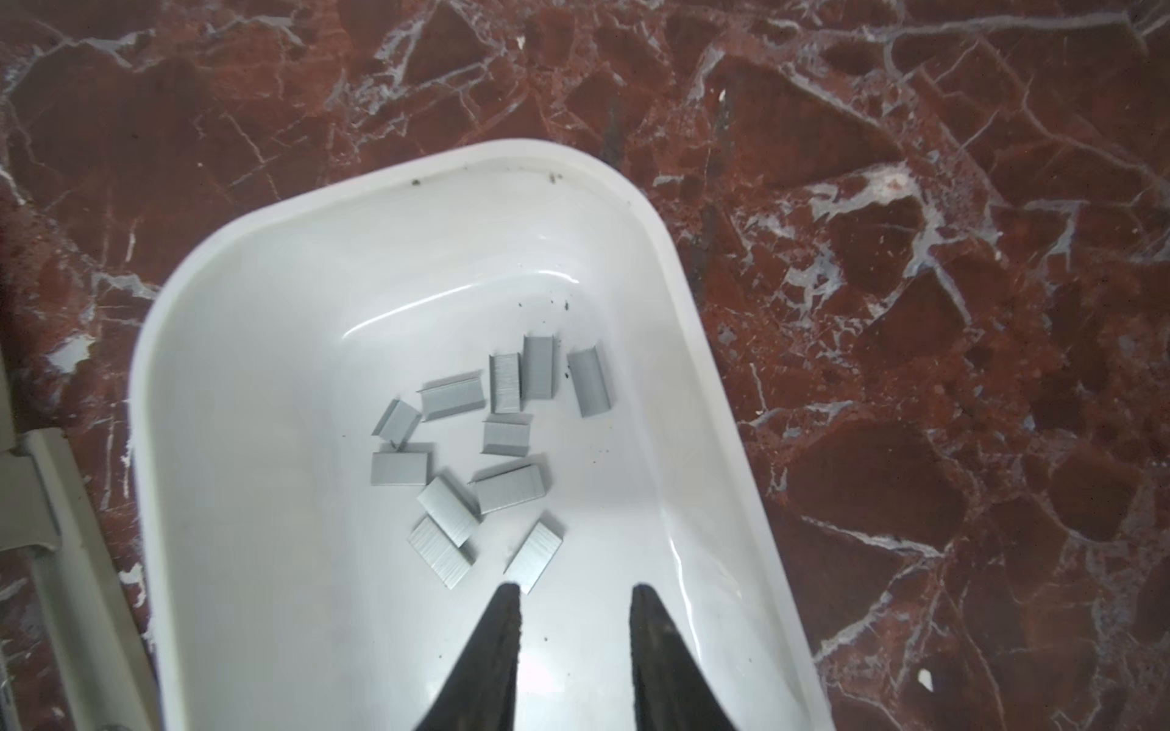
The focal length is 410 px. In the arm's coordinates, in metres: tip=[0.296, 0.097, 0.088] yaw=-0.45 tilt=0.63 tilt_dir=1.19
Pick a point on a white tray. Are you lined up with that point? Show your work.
White tray: at (506, 151)
Going straight down, the gripper lands at: (576, 531)
Offset right in the picture ≈ -0.019 m
Offset up in the picture ≈ 0.117 m
Picture right, in the arm's axes = (cos(yaw), sin(yaw)) = (cos(-0.45), sin(-0.45)) = (0.900, -0.435)
Picture up, in the arm's axes = (-sin(yaw), cos(yaw)) = (0.435, 0.900)
Move = offset right × picture right + offset up × picture up = -0.019 × (0.900, -0.435) + 0.117 × (0.435, 0.900) = (0.034, 0.114) m
Goal = tip + move = (0.296, 0.097) + (0.034, 0.114) = (0.330, 0.211) m
Length of the move = √(0.034² + 0.114²) = 0.119 m
Lined up (within 0.02 m)? 0.119 ≥ 0.02, so no
